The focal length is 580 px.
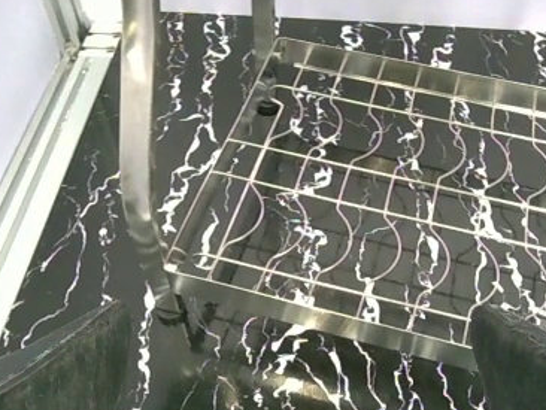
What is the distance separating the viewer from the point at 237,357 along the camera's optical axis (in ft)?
1.451

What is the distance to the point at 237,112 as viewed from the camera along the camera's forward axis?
2.038 feet

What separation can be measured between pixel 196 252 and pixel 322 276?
11.1 centimetres

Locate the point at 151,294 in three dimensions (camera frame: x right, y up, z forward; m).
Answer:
(-0.099, -0.074, 0.481)

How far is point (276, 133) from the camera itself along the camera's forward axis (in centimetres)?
59.9

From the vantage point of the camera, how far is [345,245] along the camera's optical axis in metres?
0.507

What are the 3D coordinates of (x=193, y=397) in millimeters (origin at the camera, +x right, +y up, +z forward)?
(-58, -141, 423)

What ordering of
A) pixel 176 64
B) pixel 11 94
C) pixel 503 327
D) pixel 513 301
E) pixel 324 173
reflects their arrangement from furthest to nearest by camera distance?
pixel 176 64, pixel 11 94, pixel 324 173, pixel 513 301, pixel 503 327

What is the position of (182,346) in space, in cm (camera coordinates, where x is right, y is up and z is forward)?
(-7.0, -11.0, 45.0)

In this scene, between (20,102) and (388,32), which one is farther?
(388,32)

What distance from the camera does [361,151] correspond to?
0.581 metres

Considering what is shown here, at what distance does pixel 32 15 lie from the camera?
666 millimetres

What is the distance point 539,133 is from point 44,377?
592 millimetres

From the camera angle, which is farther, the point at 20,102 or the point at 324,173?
the point at 20,102

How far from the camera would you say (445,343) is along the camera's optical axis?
1.187ft

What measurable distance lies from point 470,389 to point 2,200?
0.453m

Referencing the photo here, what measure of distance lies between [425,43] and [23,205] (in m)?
0.476

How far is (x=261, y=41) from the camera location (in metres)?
0.560

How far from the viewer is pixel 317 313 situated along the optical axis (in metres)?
0.390

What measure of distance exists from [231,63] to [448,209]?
0.992 ft

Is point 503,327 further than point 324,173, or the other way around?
point 324,173

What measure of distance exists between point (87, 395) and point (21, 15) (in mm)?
621

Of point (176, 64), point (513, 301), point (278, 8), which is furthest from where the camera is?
point (278, 8)
